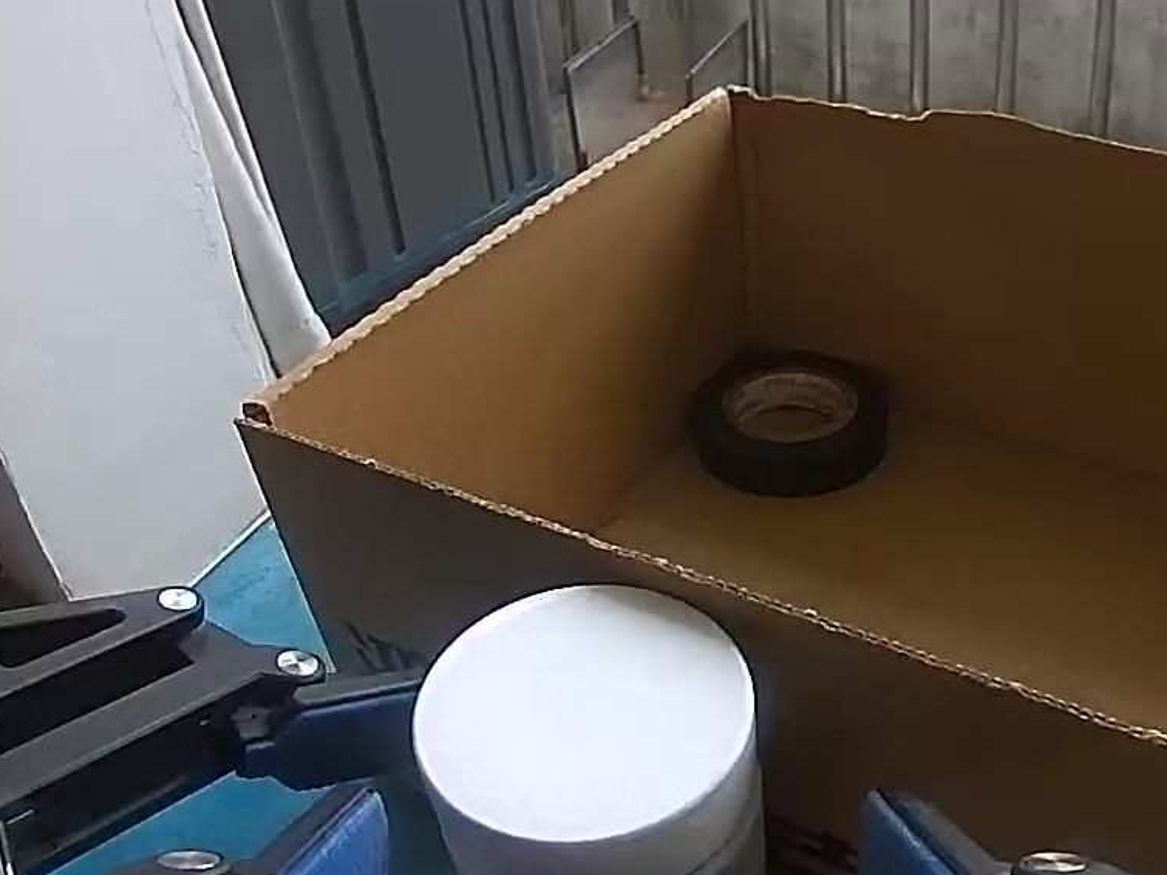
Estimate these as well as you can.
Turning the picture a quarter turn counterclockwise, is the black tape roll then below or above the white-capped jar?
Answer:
Above
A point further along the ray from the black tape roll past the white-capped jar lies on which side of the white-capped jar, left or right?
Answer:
Left
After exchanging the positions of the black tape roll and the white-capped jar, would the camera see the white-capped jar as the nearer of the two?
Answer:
No
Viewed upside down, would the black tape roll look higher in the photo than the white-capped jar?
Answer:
No
